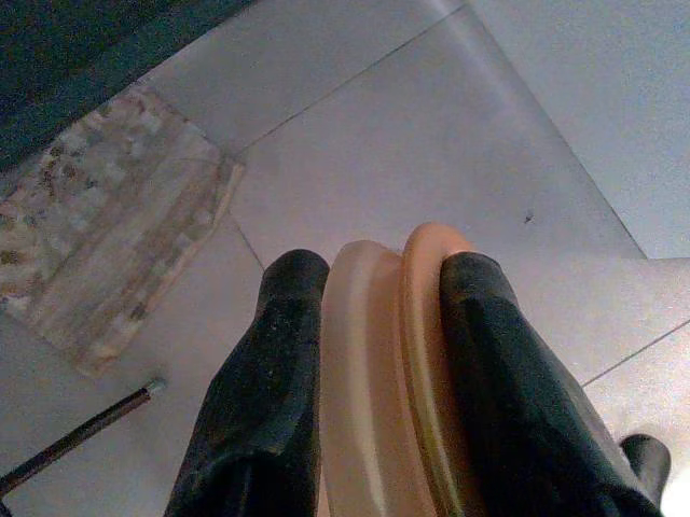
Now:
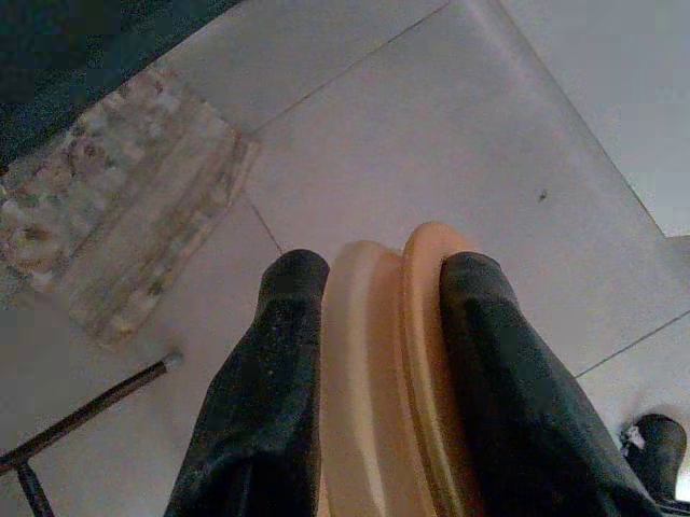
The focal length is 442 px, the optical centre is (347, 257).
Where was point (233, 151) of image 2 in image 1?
[218, 172]
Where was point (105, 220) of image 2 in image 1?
[85, 242]
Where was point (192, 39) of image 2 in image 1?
[175, 58]
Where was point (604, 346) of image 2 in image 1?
[590, 366]
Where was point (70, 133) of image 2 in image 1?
[48, 153]
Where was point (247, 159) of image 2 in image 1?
[232, 181]
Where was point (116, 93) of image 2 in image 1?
[97, 112]
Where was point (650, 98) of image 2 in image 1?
[633, 126]
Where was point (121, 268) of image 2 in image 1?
[102, 292]
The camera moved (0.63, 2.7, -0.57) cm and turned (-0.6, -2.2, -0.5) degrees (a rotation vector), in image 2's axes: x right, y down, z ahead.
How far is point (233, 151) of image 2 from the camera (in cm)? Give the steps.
In image 1: (218, 172)
Lens distortion: small
With the camera's turn undone = (218, 172) rotated by (0.6, 2.2, 0.5) degrees = (237, 167)
Parallax in y = 167 - 151 = 16 px
Pixels from centre = 167 - 257 = -90 px
Depth = (focal length * move down - pixels from centre * move ahead) / parallax = (442 * 2.7 - (-90) * (-0.57)) / 16 = (1193.4 - 51.3) / 16 = 1142.1 / 16 = 71.4 cm
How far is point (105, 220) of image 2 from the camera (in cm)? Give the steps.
In image 1: (85, 242)
Lens distortion: small
With the camera's turn undone = (85, 242) rotated by (0.6, 2.2, 0.5) degrees = (107, 236)
Parallax in y = 236 - 220 = 16 px
Pixels from centre = 236 - 257 = -21 px
Depth = (focal length * move down - pixels from centre * move ahead) / parallax = (442 * 2.7 - (-21) * (-0.57)) / 16 = (1193.4 - 11.97) / 16 = 1181.43 / 16 = 73.8 cm
